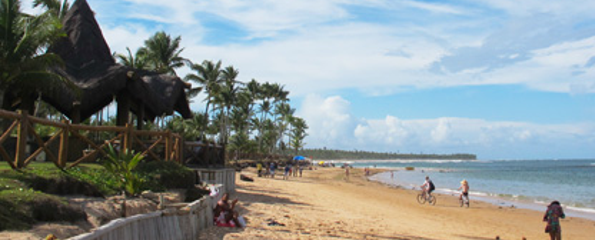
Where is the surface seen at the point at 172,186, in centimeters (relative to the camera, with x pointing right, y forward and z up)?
(-266, 1207, -142)

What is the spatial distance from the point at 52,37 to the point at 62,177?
10.6 meters

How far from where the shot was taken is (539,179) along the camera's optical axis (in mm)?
57155

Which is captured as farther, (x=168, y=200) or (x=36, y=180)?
(x=168, y=200)

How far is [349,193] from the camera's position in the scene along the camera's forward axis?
29.9 m

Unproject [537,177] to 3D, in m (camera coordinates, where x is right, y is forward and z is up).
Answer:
(27.03, 60.85, -6.53)

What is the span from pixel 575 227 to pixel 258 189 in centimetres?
1310

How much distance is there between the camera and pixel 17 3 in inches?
673

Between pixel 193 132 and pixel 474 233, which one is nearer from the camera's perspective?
pixel 474 233

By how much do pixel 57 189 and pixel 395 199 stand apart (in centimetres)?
2134

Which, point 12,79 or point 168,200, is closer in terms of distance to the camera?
point 168,200

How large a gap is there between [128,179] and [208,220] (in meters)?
2.04

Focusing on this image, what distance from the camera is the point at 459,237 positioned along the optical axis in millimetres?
13538

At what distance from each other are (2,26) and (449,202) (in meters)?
20.2

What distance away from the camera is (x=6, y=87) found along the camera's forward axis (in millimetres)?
16831

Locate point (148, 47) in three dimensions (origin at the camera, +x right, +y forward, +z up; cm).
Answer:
(-1087, 4165, 527)

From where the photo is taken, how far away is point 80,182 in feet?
28.0

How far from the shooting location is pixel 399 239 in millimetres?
12322

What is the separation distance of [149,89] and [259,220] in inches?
289

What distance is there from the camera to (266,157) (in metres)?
77.4

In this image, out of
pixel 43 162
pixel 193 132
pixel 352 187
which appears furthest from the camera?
pixel 193 132

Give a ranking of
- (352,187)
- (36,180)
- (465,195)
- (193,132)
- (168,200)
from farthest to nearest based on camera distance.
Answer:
(193,132) → (352,187) → (465,195) → (168,200) → (36,180)

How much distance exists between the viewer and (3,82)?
54.6 feet
